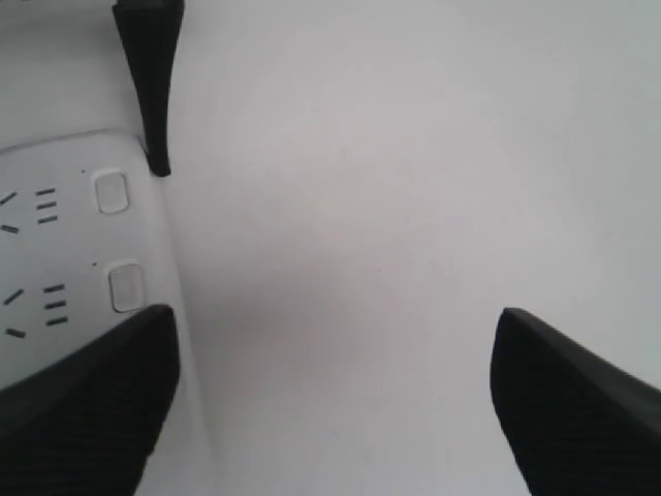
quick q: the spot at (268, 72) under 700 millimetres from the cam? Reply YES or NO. YES.
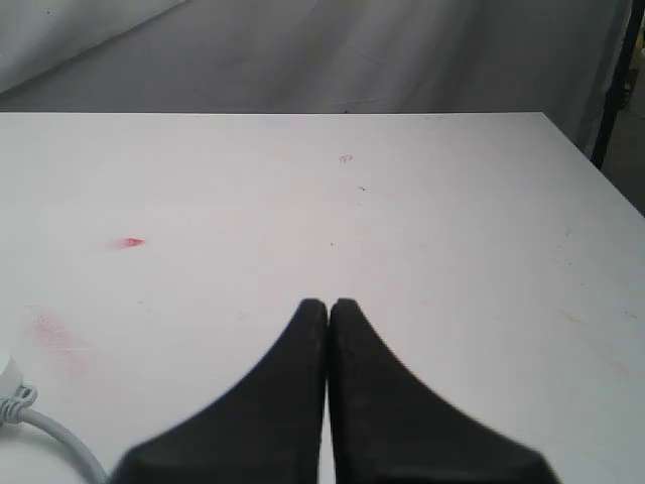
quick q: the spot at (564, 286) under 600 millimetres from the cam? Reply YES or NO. YES.
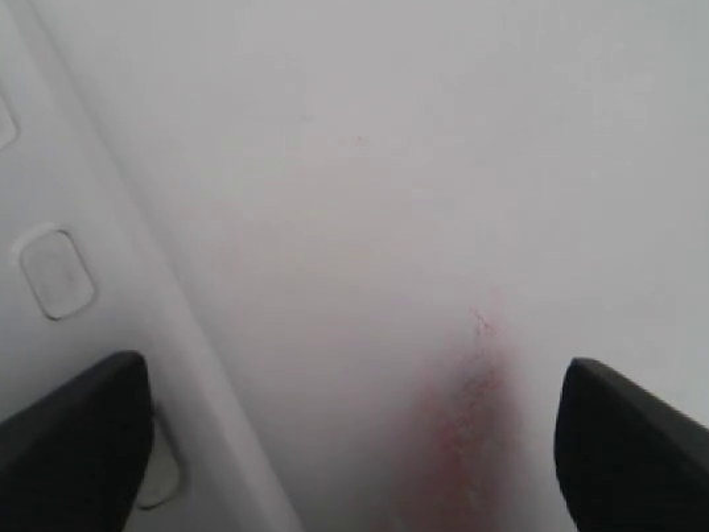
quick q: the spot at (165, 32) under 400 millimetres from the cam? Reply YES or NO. YES.
